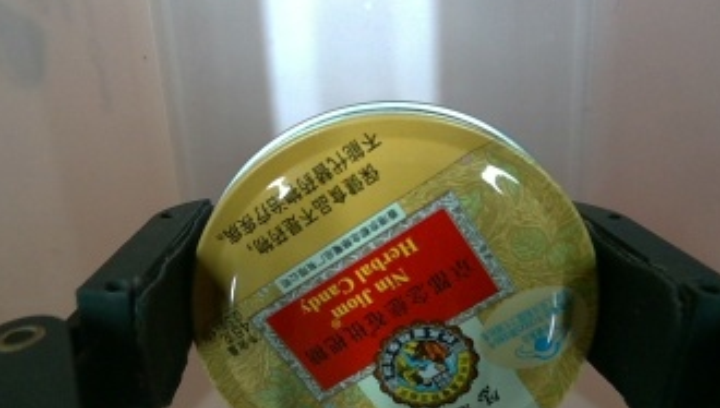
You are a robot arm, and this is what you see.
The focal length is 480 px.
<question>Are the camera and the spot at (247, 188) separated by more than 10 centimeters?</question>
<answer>no</answer>
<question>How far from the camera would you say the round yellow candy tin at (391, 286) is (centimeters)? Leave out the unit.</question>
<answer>6.8</answer>
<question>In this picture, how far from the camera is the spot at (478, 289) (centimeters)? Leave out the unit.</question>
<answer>6.9</answer>
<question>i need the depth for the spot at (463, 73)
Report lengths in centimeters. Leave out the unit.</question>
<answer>15.8</answer>
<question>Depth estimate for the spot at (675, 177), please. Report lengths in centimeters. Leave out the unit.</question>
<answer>16.8</answer>
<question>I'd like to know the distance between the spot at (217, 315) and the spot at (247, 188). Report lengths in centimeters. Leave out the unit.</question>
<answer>2.0</answer>
